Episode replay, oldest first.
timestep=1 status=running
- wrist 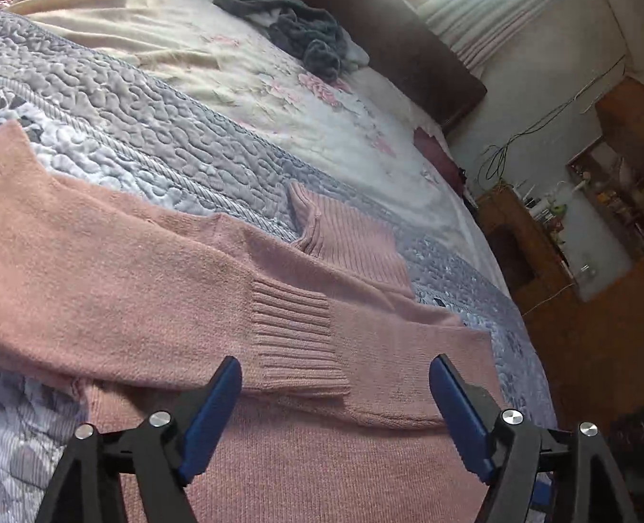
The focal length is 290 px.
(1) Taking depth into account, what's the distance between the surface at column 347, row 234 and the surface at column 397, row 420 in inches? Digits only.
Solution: 9.4
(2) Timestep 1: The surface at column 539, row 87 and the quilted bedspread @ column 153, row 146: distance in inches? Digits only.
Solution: 92.4
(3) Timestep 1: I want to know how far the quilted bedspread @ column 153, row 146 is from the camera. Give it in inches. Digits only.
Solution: 9.7
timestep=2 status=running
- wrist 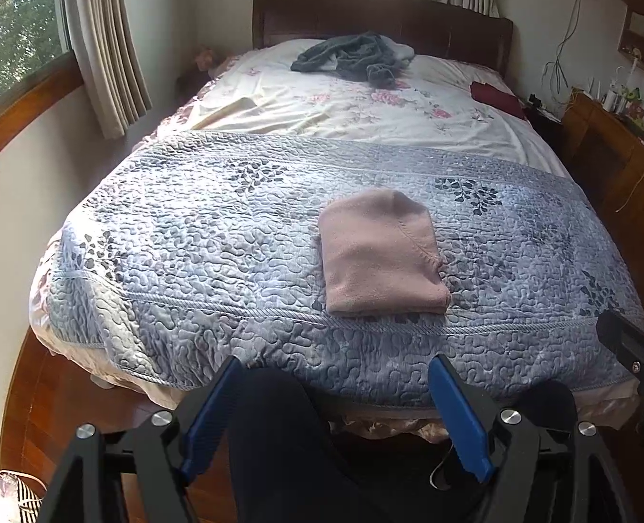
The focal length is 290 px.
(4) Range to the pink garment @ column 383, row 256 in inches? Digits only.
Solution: 19.7
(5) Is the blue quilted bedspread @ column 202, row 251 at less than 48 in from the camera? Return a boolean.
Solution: true
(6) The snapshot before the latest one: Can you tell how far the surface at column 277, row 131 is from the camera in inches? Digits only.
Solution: 17.3
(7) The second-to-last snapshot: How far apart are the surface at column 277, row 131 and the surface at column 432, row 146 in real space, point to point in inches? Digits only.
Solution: 38.7
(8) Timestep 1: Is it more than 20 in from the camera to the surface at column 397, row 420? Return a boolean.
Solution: false
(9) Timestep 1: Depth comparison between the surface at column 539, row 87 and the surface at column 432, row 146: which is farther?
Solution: surface at column 539, row 87
